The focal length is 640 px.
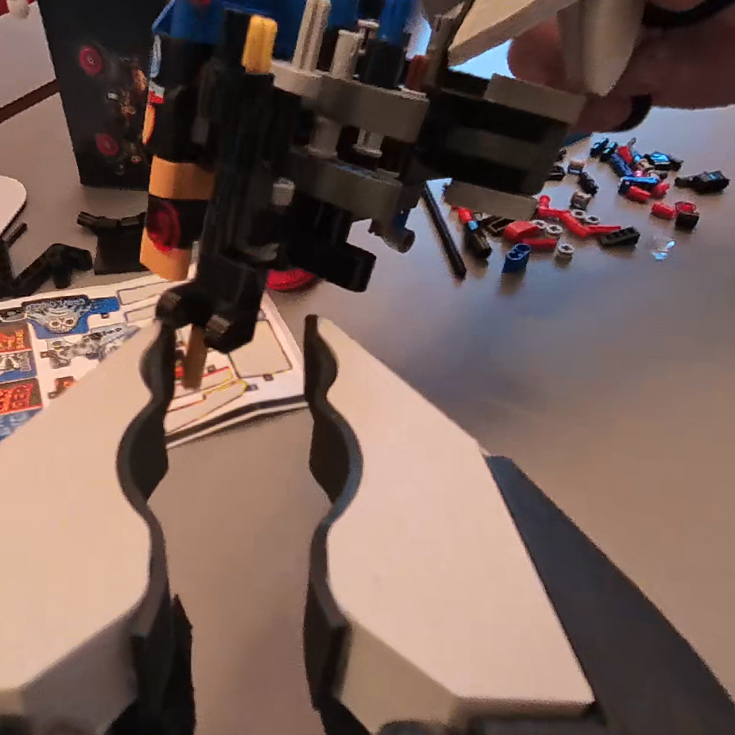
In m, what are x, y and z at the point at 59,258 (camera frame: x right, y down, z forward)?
(-0.149, -0.052, 0.284)

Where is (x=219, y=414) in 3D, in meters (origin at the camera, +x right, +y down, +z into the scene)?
(-0.060, 0.019, 0.242)

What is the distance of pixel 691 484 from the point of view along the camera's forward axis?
244 mm

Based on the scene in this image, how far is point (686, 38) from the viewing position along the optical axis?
274 mm

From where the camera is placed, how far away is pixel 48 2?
289mm

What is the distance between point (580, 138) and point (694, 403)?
0.213 meters

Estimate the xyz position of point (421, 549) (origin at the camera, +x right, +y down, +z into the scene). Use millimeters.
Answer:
(5, 23, 80)

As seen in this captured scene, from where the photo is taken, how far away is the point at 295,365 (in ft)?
0.870

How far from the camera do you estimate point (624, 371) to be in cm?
28.0

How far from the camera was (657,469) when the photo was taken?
9.69 inches

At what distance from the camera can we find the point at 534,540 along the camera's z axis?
8.5 cm

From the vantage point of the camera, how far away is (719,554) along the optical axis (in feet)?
0.736

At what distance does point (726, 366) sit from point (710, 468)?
5.6 cm

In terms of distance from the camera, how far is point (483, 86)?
8.52 inches
